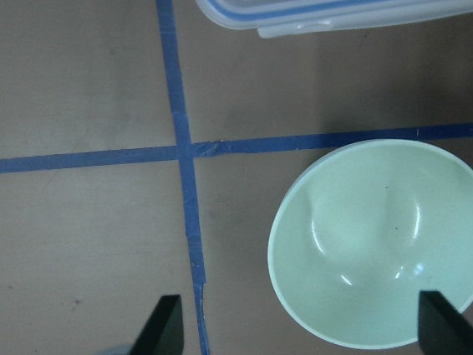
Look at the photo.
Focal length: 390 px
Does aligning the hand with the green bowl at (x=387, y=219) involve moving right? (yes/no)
Yes.
